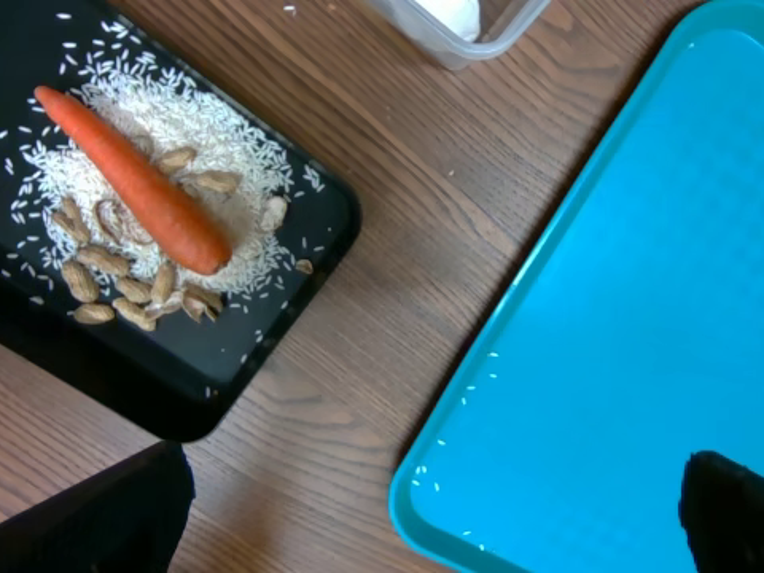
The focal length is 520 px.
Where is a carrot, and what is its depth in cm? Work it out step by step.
Pixel: (169, 214)
Edge pixels: (59, 92), (218, 269)
Size in pixels = sqrt((218 - 59)**2 + (269 - 92)**2) = 238 px
Actual size ~ 13.0 cm
Depth = focal length * actual size / size in pixels = 520 * 13.0 / 238 = 28.4 cm
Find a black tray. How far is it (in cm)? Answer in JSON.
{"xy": [169, 376], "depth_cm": 32.8}
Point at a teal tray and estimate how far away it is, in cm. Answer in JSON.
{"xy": [717, 319], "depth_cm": 35.2}
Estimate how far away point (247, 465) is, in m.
0.350
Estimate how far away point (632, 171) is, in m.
0.326
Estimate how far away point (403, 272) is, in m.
0.330
